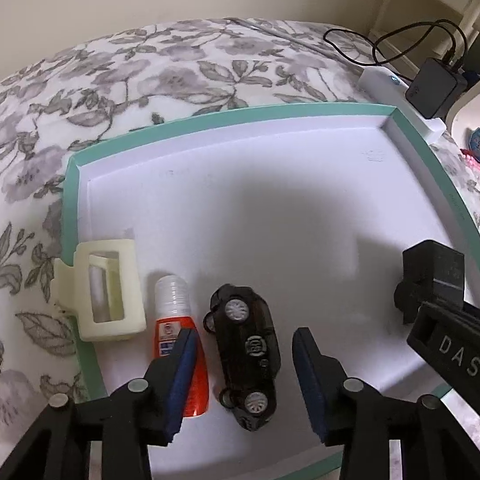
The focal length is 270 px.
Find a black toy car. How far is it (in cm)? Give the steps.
Position in the image: (240, 321)
Edges: (221, 361), (278, 350)
Span in pixels = √((278 − 221)² + (361 − 350)²) = 58 px
True span ≈ 2.8 cm
Depth = focal length × true span / span in pixels = 270 × 2.8 / 58 = 13.0 cm
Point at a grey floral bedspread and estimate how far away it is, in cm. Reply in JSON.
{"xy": [54, 116], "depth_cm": 19.7}
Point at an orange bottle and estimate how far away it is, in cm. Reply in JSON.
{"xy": [174, 317], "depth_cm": 13.1}
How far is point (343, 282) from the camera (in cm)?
16.5
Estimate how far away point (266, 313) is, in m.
0.13
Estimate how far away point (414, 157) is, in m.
0.20
